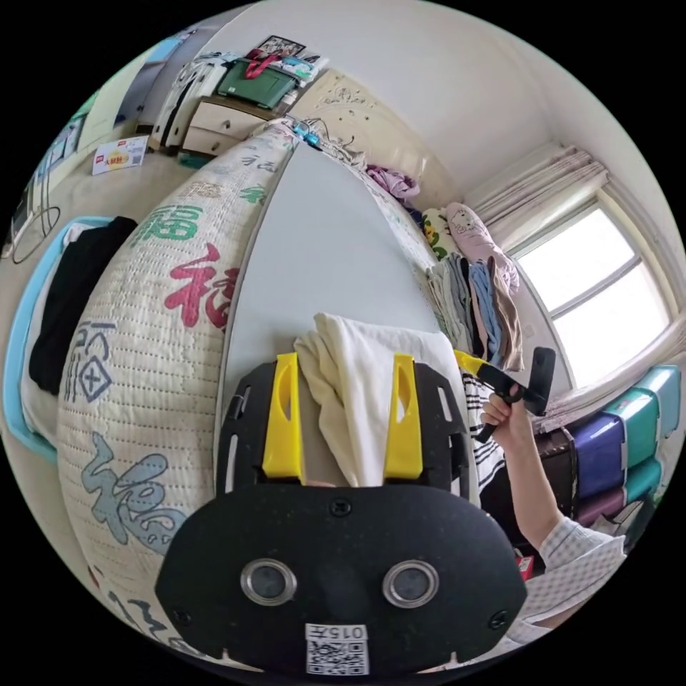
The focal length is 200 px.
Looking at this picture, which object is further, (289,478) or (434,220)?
(434,220)

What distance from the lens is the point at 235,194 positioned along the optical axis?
262 mm

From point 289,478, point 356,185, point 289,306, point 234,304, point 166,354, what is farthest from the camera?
point 356,185

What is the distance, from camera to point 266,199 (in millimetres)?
303

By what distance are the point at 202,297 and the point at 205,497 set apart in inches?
6.95

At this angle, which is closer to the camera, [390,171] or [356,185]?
[356,185]

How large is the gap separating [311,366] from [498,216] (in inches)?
94.65

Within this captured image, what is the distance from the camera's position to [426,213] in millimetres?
1461

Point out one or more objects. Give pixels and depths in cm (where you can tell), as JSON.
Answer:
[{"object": "blue tub", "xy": [17, 369]}, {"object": "patterned quilt", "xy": [143, 300]}, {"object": "grey mat", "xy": [314, 236], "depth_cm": 31.6}, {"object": "white long sleeve", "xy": [357, 386], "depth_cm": 17.9}]

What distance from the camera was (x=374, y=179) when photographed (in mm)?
1317

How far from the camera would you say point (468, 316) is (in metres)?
0.61

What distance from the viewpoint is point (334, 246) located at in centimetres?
34.2

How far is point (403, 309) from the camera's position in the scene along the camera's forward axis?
0.42 m

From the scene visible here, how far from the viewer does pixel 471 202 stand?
64.32 inches

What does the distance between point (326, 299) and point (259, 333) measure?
11.3 centimetres

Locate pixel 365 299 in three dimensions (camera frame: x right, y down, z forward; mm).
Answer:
(32, -83, 327)

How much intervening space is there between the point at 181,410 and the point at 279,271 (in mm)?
185

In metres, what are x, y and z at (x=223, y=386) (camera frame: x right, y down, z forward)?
(-0.096, 0.029, 0.138)
